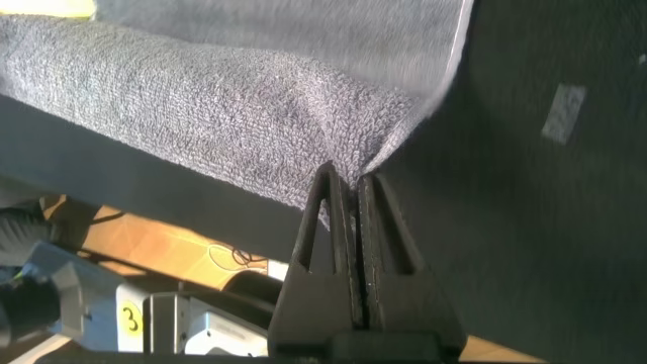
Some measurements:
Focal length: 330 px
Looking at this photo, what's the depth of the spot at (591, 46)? The spot at (591, 46) has a depth from the camera of 17.4 centimeters.
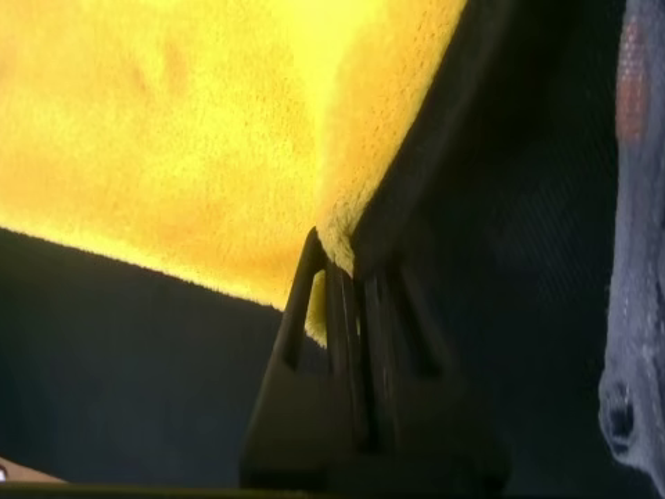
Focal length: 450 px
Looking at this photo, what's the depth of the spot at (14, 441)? The spot at (14, 441) has a depth from the camera of 27.9 centimeters.
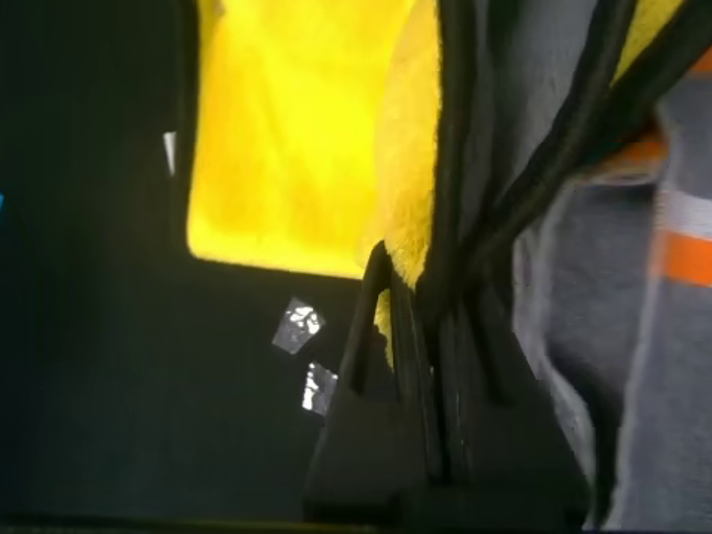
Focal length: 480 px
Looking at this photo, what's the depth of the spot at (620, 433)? The spot at (620, 433) has a depth from the camera of 18.7 centimeters.
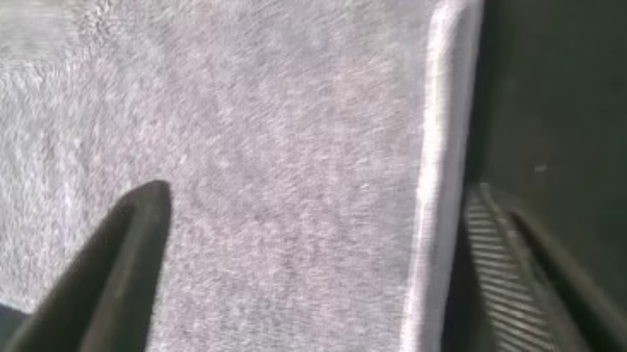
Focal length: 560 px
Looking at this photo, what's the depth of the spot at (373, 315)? The spot at (373, 315) has a depth from the camera of 20.3 centimeters.
